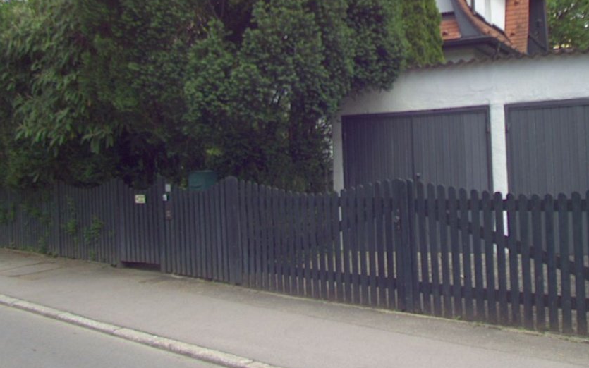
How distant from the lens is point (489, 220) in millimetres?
6239

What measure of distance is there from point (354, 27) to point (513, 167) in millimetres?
2987

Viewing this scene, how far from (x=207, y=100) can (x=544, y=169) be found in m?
4.77

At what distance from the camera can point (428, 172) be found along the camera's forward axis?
34.3 ft

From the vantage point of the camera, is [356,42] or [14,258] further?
[14,258]

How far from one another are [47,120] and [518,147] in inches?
278

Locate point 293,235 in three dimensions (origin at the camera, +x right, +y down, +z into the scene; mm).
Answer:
(-10, 565, 8094)

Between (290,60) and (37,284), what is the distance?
4.74 m

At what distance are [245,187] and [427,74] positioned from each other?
3.54m

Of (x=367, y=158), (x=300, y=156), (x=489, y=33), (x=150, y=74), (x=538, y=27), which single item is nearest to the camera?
(x=150, y=74)

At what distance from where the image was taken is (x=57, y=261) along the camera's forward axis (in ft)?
40.0

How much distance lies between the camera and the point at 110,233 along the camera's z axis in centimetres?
1100

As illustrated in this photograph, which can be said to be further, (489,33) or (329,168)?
(489,33)

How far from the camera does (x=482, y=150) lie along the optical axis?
10.1 m

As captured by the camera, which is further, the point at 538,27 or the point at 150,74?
the point at 538,27

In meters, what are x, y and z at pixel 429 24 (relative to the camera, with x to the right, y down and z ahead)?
(3.16, -3.63, 16.17)

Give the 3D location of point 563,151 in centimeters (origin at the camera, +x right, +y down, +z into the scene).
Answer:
(373, -44, 953)

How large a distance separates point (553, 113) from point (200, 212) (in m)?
5.01

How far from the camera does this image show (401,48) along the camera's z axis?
986 cm

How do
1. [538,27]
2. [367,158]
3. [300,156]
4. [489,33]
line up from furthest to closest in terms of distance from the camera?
[538,27], [489,33], [367,158], [300,156]

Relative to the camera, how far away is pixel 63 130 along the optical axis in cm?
1052

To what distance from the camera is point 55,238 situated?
41.3ft

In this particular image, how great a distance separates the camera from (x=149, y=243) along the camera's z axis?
34.4ft
